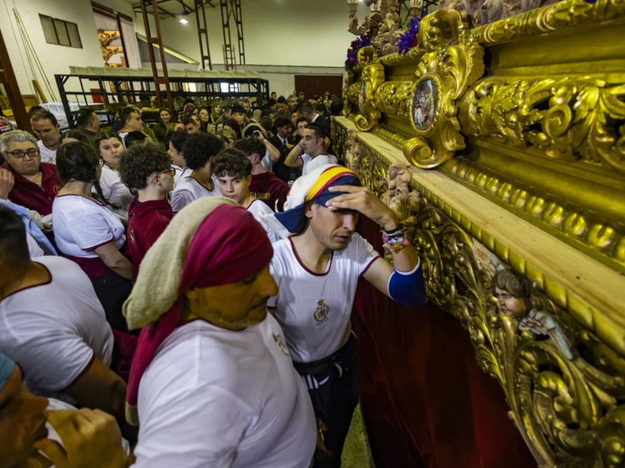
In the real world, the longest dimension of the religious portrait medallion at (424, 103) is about 0.19 m.
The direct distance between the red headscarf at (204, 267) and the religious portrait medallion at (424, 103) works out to 0.98 m.
